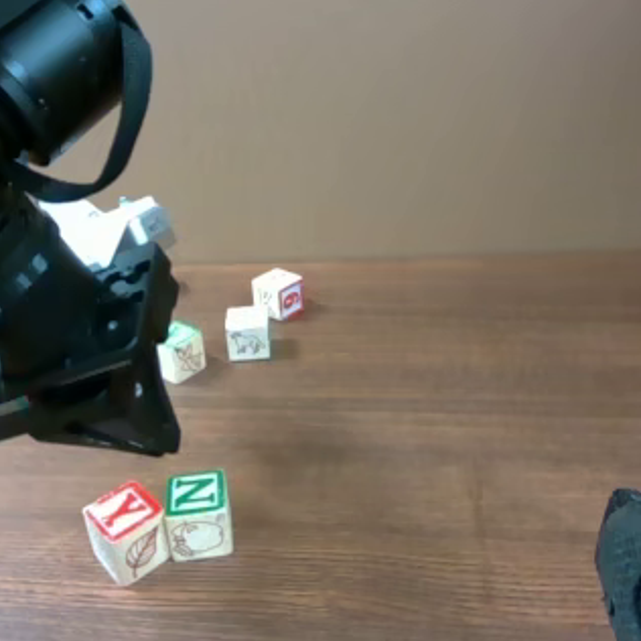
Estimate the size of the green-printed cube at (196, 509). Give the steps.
Physical size ≈ 4.2 cm
Edges: (191, 473), (204, 559)
Size in pixels = √((204 − 191)² + (559 − 473)²) = 87 px
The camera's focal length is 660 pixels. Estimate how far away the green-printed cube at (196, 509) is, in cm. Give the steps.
Depth = focal length × physical size / size in pixels = 660 × 4.2 / 87 = 31.9 cm
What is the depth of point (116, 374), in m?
0.269
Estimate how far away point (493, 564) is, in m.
0.308
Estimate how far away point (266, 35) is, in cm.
56.6
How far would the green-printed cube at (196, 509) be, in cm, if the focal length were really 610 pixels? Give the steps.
Depth = focal length × physical size / size in pixels = 610 × 4.2 / 87 = 29.4 cm
